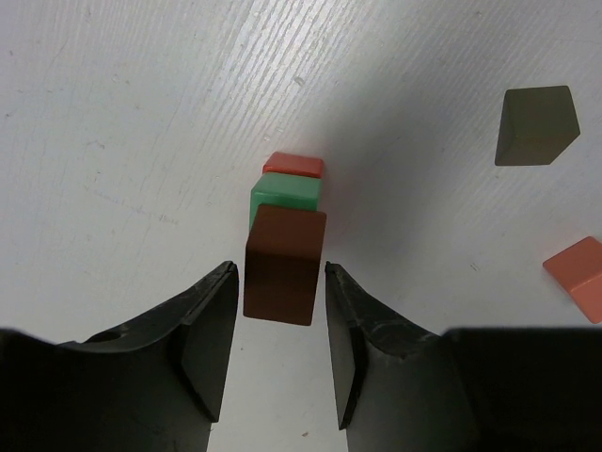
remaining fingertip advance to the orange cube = 2.6 cm
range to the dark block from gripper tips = 14.2 cm
